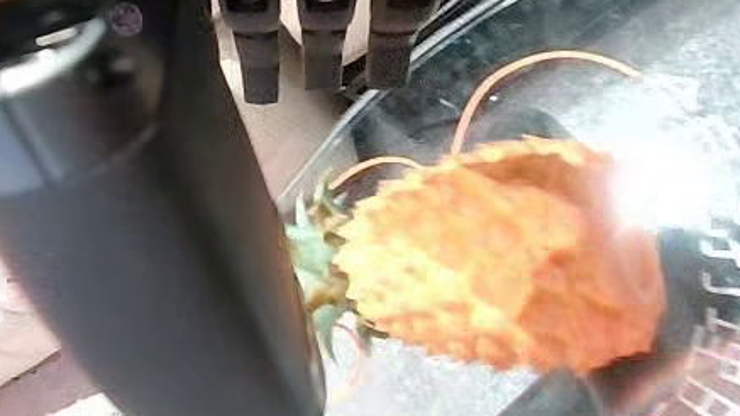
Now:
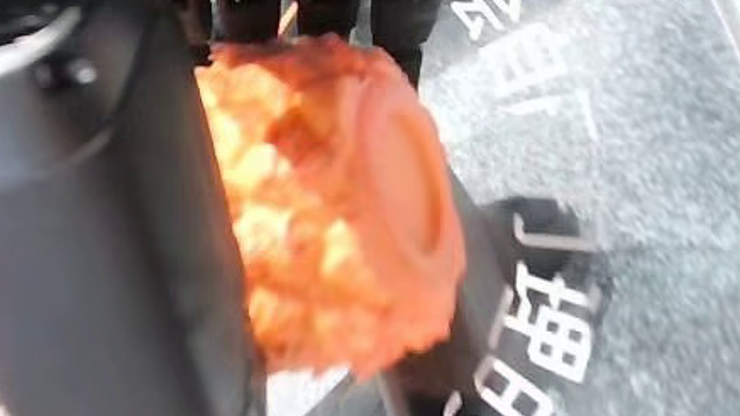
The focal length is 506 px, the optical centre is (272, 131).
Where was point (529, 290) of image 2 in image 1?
[715, 333]
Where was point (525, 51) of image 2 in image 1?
[700, 145]
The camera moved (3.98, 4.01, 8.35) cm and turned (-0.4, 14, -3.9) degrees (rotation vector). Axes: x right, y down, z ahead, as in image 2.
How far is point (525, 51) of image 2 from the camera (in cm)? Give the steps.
In image 1: (700, 145)
Lens distortion: small
With the camera's turn undone = (700, 145) rotated by (0.4, -14, 3.9) degrees = (520, 161)
Parallax in y = 161 - 51 = 110 px
Pixels from centre = 161 - 131 = 30 px
Depth = (focal length * move down - pixels from centre * move ahead) / parallax = (506 * 4.01 - 30 * 8.35) / 110 = (2029.06 - 250.5) / 110 = 1778.56 / 110 = 16.2 cm
